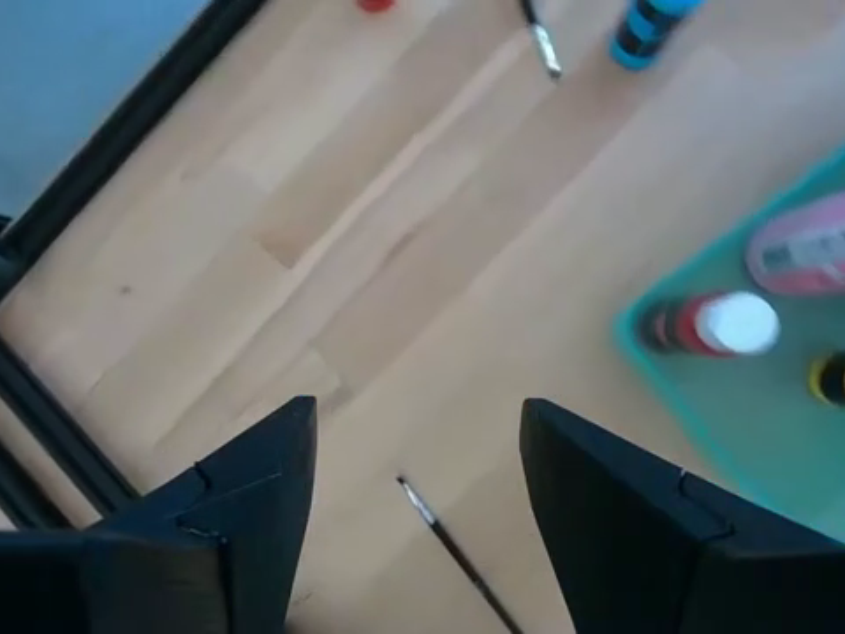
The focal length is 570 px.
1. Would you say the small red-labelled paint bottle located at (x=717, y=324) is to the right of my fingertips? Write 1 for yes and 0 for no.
1
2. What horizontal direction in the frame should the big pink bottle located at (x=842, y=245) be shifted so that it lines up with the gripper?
Left.
